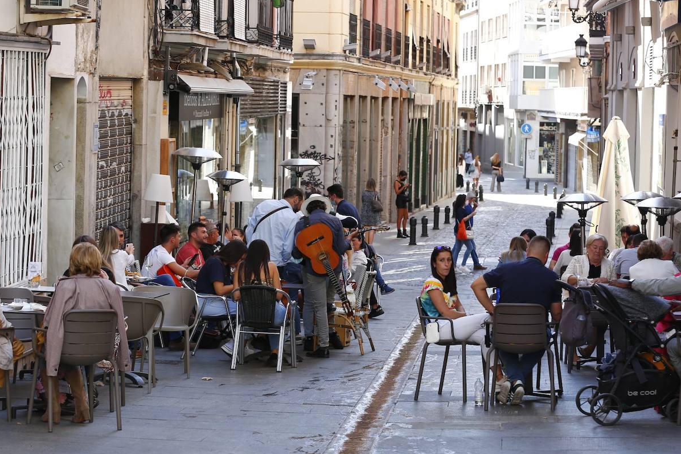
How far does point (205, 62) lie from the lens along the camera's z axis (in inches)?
763

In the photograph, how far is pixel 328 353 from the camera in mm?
12831

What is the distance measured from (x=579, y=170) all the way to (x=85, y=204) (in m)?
41.0

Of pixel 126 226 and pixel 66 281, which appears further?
pixel 126 226

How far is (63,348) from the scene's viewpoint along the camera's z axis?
28.5 ft

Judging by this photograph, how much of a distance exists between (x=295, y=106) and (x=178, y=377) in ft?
65.5

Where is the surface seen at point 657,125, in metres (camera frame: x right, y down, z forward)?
(6.31, -2.02, 24.04)

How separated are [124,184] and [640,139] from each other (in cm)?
1315

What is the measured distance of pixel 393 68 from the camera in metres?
38.1

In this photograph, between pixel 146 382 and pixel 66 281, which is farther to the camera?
pixel 146 382

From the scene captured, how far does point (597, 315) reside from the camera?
11.2m

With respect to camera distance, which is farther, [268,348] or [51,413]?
[268,348]

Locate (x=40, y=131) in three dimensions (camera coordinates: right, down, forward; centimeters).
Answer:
(-325, -103, 1301)

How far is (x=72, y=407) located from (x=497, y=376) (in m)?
3.47

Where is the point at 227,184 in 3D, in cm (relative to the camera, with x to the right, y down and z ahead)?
(-167, -63, 1785)

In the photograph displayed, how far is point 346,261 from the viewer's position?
1475cm

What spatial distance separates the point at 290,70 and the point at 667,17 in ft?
35.9

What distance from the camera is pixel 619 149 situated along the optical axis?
17.8 meters

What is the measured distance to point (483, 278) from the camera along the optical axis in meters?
9.87

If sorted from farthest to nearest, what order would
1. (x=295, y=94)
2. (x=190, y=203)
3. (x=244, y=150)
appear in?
1. (x=295, y=94)
2. (x=244, y=150)
3. (x=190, y=203)

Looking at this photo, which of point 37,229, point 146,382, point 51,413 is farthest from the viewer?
point 37,229

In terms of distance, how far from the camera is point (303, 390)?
10.8 meters

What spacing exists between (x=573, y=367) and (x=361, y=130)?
22500 millimetres
